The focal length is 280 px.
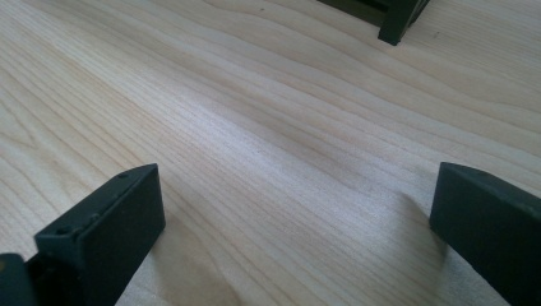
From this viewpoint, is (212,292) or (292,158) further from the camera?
(292,158)

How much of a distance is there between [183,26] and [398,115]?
113 millimetres

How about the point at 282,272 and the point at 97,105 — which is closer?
the point at 282,272

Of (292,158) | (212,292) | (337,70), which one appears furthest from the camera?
(337,70)

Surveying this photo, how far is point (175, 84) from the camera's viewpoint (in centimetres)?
12.4

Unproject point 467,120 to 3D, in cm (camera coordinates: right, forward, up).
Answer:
(8.3, 11.5, 1.4)

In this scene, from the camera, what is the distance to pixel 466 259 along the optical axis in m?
0.072

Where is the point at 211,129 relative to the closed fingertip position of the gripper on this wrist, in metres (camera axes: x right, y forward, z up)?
(-0.033, 0.001, 0.016)

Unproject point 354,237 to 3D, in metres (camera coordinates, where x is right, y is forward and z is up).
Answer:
(0.028, 0.093, -0.029)

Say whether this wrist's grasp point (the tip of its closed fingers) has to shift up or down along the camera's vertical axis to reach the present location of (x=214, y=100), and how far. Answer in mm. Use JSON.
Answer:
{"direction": "up", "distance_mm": 29}

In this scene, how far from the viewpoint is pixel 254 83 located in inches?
4.88

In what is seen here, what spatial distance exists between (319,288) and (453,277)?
4.3cm

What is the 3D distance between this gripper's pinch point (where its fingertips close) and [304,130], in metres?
0.016

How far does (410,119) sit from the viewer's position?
0.115 metres

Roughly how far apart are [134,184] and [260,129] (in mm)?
56

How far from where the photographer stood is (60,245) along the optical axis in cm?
5.0

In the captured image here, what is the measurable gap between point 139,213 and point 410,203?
0.088 metres

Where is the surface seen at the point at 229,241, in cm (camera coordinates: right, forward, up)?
(-1.4, 9.3, -3.0)

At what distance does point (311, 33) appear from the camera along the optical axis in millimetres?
139

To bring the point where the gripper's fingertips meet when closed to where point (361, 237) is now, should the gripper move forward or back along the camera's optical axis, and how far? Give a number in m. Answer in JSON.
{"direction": "back", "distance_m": 0.019}

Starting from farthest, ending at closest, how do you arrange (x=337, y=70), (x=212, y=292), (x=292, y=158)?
(x=337, y=70)
(x=292, y=158)
(x=212, y=292)

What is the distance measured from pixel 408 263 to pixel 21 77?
0.582 ft

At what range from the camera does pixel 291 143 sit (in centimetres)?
11.0

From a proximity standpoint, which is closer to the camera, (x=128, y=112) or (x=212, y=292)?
(x=212, y=292)

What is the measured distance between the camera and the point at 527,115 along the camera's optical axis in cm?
11.6

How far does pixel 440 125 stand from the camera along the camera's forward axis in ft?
0.374

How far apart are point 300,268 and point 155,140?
7.3 cm
